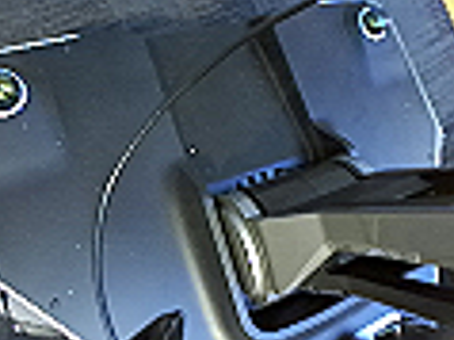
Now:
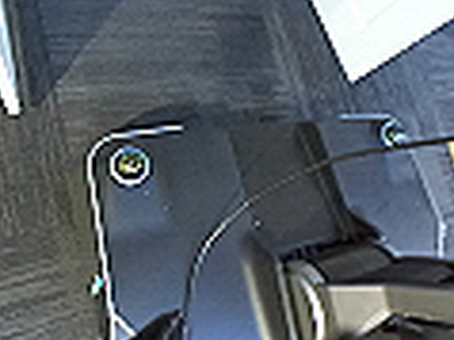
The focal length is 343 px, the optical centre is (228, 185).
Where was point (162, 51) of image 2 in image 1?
out of view
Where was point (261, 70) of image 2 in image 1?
out of view
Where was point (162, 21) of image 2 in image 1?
out of view
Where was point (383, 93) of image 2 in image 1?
out of view
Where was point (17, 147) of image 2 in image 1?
out of view
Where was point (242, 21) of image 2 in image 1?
out of view
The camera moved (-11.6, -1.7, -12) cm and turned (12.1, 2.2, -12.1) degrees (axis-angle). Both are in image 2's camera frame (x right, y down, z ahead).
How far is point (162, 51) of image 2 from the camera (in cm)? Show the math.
Match in image 1: out of view, so can't triangulate
Estimated depth ≈ 85.6 cm
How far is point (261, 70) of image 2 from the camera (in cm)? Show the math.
Match in image 1: out of view, so can't triangulate
Estimated depth ≈ 96.9 cm
